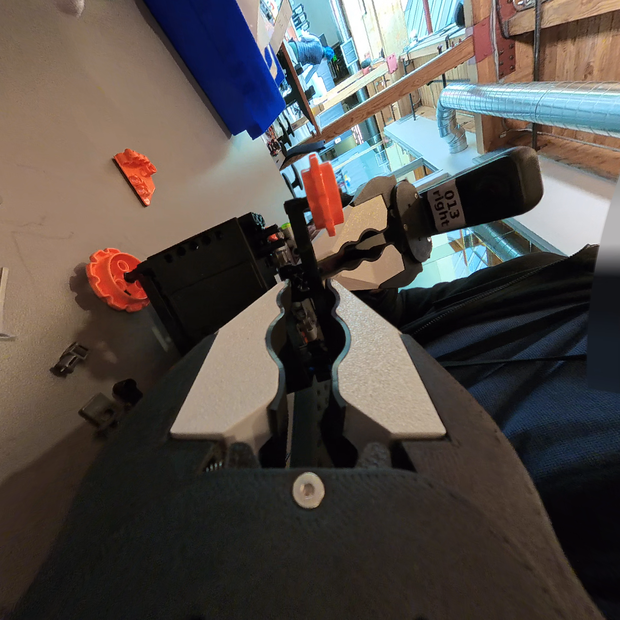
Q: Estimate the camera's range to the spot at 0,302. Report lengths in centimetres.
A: 11.2
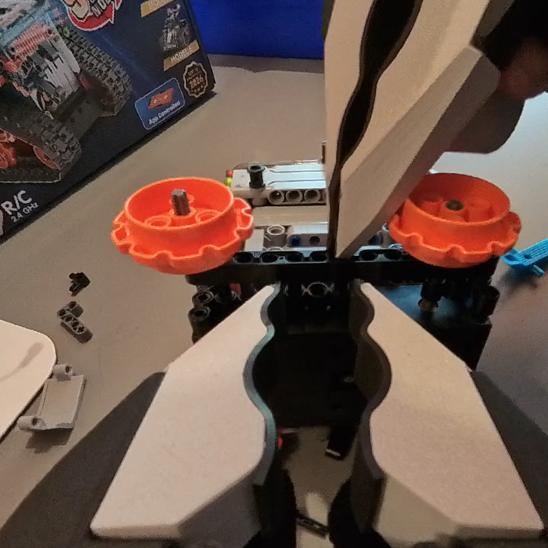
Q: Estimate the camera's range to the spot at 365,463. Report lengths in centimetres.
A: 6.8
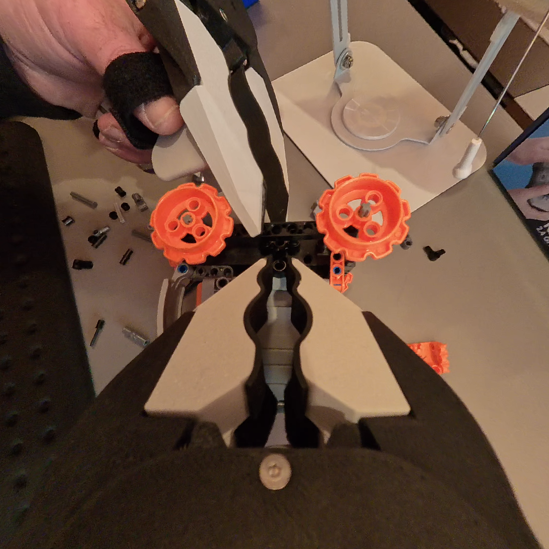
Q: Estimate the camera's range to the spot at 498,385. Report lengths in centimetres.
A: 21.7
